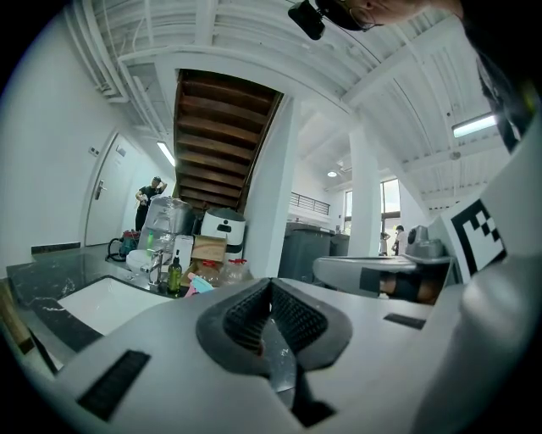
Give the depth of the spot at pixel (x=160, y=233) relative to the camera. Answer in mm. 1227 mm
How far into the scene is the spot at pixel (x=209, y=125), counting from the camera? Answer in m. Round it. 1.41 m
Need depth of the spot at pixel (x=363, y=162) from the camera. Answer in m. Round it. 1.15 m
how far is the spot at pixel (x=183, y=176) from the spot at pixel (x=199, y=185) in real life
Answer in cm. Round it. 35 cm
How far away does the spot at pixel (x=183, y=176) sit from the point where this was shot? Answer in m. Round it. 2.02 m
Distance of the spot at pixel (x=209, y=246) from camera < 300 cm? Yes
